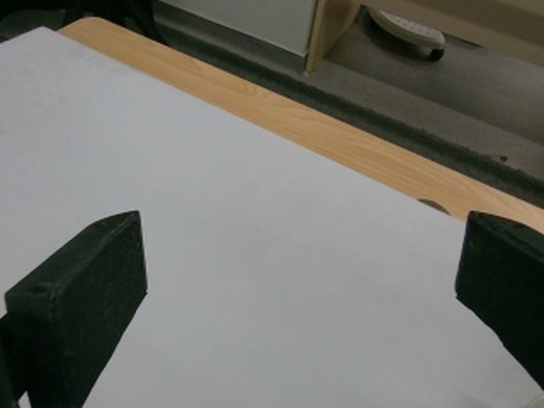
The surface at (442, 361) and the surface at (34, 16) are 186.9 cm apart.
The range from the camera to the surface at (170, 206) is 33.4 cm.
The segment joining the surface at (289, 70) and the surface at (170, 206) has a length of 133.7 cm.
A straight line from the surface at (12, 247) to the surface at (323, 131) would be 33.4 cm long.
